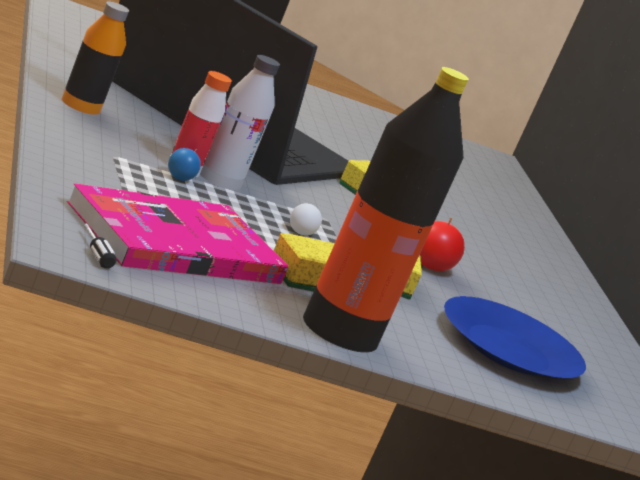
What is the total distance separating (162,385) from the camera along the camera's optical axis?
126.65 inches

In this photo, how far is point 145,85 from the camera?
234.8 cm

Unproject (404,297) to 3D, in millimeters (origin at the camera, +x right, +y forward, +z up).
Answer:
(100, 2067, -68)

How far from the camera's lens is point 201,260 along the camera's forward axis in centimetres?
187.4

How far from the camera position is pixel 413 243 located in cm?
182.5

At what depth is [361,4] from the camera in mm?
5749

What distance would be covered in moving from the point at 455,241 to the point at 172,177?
0.359 meters

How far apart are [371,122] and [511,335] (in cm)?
71.5

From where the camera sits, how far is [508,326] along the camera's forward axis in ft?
6.880

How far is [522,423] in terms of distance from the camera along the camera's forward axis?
1885 millimetres

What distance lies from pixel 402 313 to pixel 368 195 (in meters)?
0.246

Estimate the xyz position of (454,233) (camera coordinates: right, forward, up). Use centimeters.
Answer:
(16.7, 217.4, 0.8)

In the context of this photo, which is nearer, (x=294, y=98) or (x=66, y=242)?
(x=66, y=242)

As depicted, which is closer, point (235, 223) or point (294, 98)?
point (235, 223)

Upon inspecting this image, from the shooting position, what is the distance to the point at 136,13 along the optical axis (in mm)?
2322

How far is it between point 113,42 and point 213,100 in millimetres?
165

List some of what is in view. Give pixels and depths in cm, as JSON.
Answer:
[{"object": "book", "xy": [176, 235], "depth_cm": 189.6}, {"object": "screwdriver", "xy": [102, 251], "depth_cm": 179.7}]

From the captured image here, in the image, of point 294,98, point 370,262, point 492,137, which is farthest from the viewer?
point 492,137
